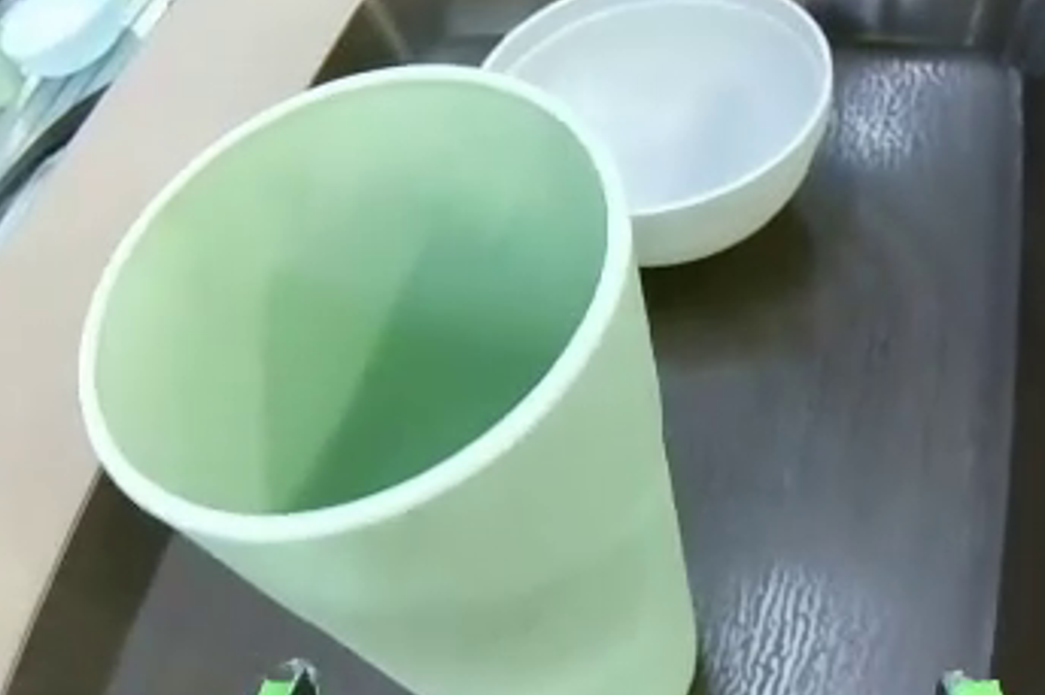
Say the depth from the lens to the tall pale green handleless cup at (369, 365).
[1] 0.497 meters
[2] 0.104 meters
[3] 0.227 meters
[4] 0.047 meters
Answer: 3
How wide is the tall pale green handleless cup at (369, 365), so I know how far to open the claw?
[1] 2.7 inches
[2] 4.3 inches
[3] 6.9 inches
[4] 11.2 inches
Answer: 2
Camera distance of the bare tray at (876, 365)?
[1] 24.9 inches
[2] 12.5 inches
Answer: 2
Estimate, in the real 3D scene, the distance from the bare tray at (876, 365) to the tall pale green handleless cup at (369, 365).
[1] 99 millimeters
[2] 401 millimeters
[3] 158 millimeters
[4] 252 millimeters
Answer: 3
